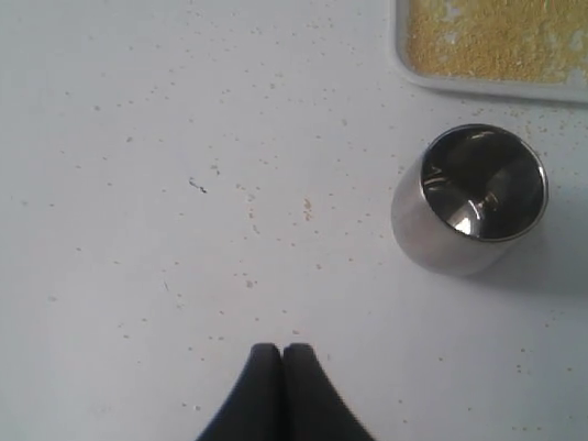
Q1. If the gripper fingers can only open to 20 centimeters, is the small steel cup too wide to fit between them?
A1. no

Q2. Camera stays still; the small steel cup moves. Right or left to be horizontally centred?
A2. left

